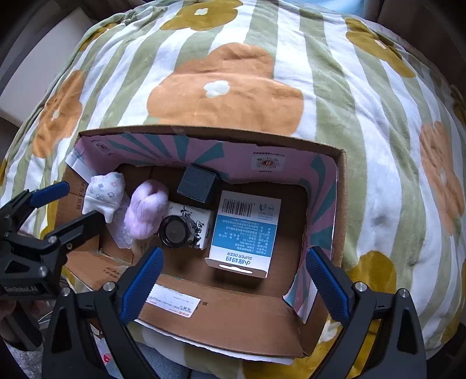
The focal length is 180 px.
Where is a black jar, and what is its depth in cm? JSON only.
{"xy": [174, 231], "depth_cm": 18.9}
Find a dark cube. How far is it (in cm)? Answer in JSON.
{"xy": [196, 183], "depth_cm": 19.5}
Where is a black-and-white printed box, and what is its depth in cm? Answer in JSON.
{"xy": [198, 226], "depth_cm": 19.8}
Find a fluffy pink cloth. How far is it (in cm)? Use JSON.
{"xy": [145, 212], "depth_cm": 18.3}
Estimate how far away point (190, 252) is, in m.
0.215
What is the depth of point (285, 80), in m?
0.226
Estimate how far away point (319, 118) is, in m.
0.210
